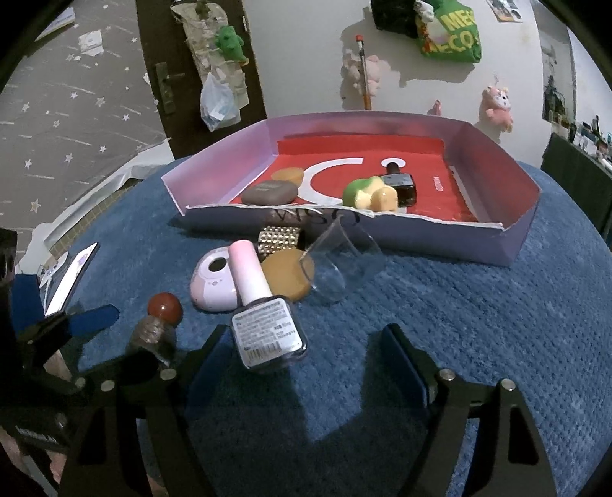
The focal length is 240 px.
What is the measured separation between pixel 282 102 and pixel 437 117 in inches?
53.06

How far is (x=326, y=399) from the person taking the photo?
0.101m

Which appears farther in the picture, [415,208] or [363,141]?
[363,141]

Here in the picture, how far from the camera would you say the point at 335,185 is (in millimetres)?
252

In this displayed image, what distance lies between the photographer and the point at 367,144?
0.301m

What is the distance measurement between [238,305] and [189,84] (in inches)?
45.13

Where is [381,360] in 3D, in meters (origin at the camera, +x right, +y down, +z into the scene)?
(0.039, 0.049, 0.110)

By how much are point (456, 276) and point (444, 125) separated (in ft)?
0.798

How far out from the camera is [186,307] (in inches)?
6.20

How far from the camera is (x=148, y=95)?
0.542m

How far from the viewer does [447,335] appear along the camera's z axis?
111 mm

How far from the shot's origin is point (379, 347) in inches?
4.56

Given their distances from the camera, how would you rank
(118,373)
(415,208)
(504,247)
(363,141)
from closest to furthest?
(118,373) < (504,247) < (415,208) < (363,141)

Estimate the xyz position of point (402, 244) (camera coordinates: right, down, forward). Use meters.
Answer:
(0.066, -0.015, 0.153)

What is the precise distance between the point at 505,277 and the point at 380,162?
22.3 cm

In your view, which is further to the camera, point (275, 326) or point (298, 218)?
point (298, 218)

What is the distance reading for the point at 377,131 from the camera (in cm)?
28.7

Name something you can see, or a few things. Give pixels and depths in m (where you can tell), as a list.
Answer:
- amber disc (288,175): 0.255 m
- shallow cardboard box (516,234)
- grey rounded case (269,192): 0.216 m
- dark glass bottle (400,184)
- pink-capped polish bottle (264,325): 0.111 m
- lilac pebble-shaped case (213,282): 0.139 m
